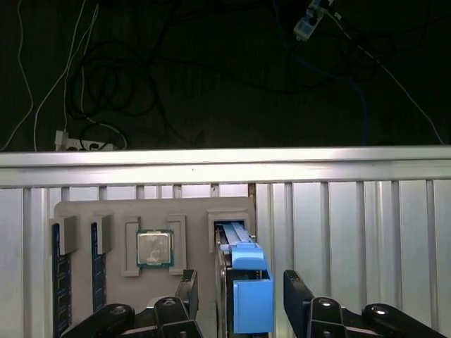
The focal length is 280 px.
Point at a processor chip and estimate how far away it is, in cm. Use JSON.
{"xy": [153, 242], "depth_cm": 27.3}
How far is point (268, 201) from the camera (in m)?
0.299
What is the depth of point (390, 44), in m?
1.153
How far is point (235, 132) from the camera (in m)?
1.126
